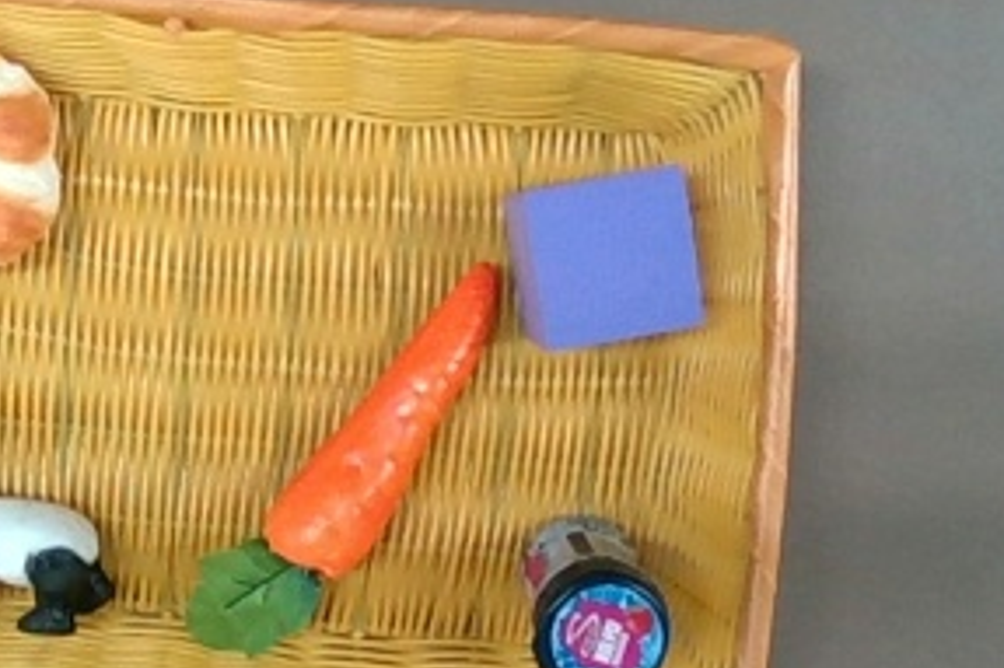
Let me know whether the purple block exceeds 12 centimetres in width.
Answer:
nope
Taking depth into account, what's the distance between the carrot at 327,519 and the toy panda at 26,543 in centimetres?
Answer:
approx. 12.0 centimetres
